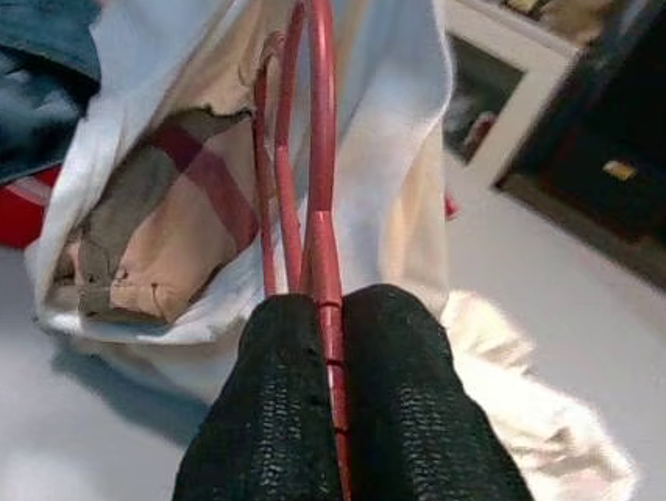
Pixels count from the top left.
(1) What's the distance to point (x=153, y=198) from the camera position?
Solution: 26.5 cm
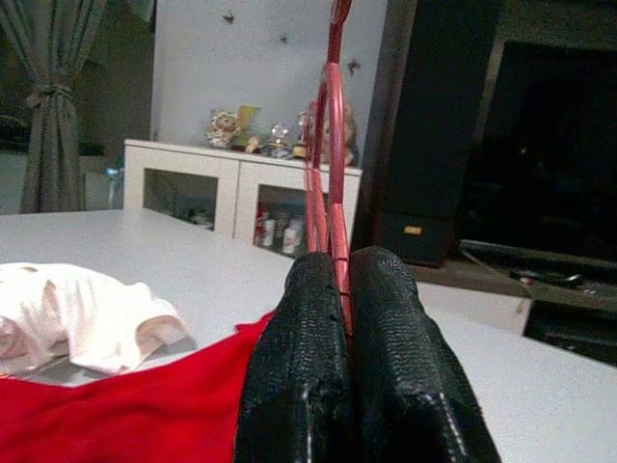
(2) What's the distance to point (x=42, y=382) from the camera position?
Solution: 32.5 cm
